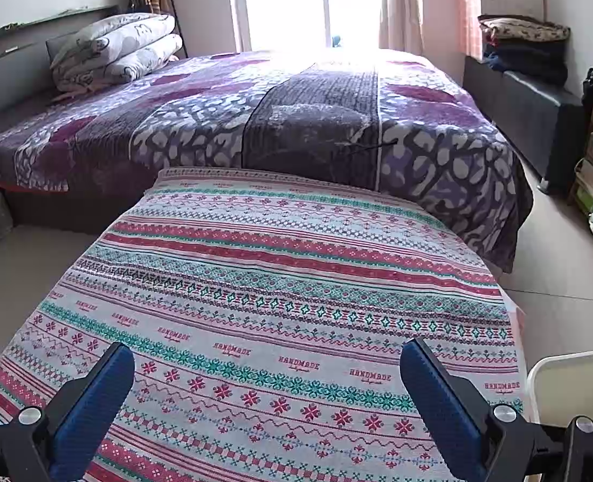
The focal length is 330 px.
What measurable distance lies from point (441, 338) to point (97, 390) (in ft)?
1.071

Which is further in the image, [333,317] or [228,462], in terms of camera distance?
[333,317]

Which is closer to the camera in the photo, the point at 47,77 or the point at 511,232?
the point at 511,232

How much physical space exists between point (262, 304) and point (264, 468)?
7.29 inches

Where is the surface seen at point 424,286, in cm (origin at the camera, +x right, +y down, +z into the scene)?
(15.5, 5.3, 37.7)

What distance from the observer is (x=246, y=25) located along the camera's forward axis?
2.279 metres

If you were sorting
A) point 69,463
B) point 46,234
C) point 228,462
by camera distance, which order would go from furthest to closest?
point 46,234 → point 228,462 → point 69,463

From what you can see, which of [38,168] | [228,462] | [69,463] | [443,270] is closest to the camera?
[69,463]

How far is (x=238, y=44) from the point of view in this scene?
2.368 m

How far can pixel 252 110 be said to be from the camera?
26.02 inches

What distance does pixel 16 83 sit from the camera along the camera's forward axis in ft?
3.713

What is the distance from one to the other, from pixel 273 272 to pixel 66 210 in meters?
0.860

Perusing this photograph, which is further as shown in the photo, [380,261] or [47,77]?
[47,77]

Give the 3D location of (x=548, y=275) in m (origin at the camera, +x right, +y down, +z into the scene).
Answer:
(0.715, 0.088, 0.734)

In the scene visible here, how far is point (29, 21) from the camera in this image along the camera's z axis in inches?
44.04

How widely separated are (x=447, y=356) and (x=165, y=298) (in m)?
0.328

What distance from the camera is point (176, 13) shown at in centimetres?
220.7

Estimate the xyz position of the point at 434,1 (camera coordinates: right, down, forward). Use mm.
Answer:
(1037, -1725, 1792)

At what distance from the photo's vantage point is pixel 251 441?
0.805 feet

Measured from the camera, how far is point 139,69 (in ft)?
4.732

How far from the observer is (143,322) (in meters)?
0.348

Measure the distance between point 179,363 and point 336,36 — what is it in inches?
104.85

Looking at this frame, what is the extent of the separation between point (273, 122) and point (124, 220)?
33.5 cm
